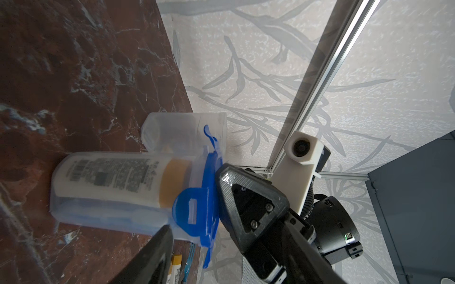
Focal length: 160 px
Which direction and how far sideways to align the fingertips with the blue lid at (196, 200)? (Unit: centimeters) 2.1 left
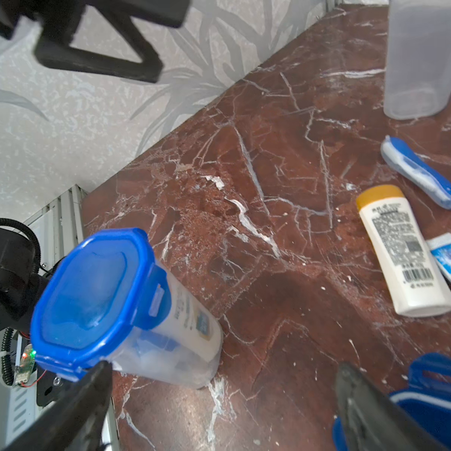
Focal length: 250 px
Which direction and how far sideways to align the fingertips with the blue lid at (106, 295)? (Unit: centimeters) 6.9 left
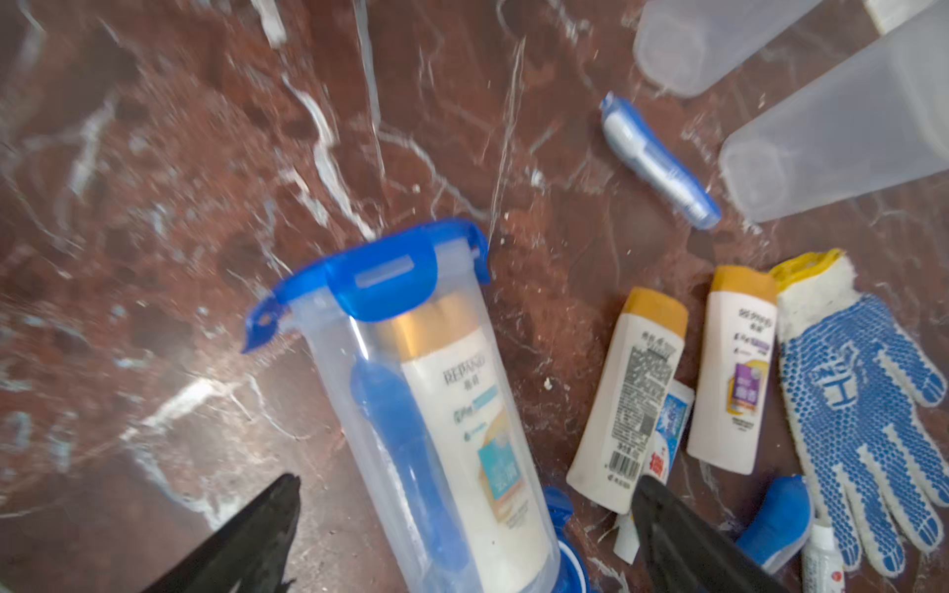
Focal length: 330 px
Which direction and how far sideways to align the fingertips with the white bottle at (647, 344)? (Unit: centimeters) 10.6 right
